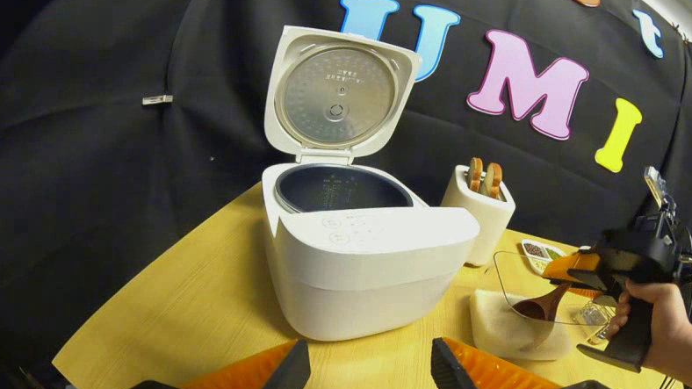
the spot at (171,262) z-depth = 391 millimeters
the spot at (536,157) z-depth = 688 millimeters
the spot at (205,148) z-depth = 813 millimeters
